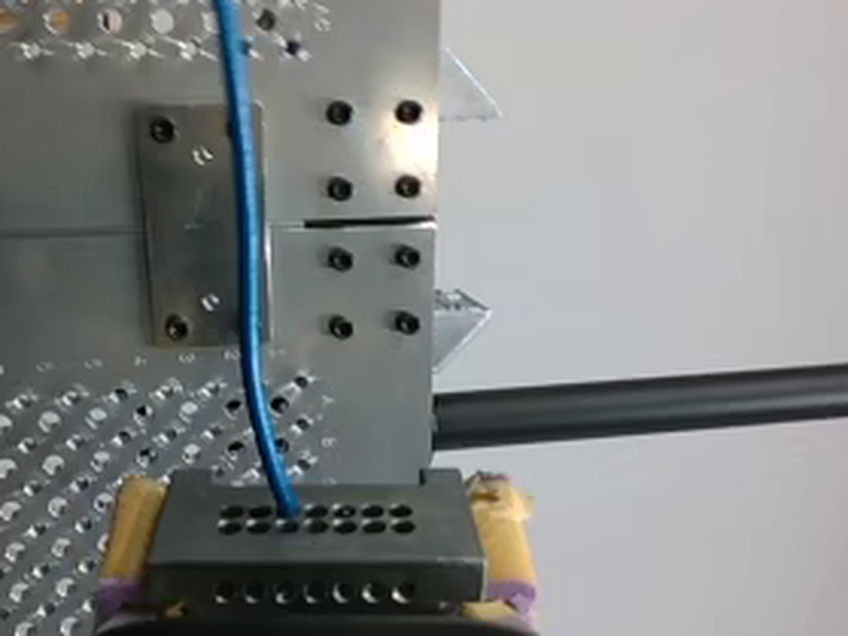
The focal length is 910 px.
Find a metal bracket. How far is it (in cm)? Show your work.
Position in the image: (180, 132)
Edges: (179, 108), (201, 344)
Size in pixels = sqrt((201 - 179)^2 + (344 - 108)^2) = 237 px
Physical size: about 9.6 cm
Distance = focal length * physical size / size in pixels = 910 * 9.6 / 237 = 36.9 cm
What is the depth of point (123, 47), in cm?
35.7
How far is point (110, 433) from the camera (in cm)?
40.0
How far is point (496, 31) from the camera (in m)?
0.39
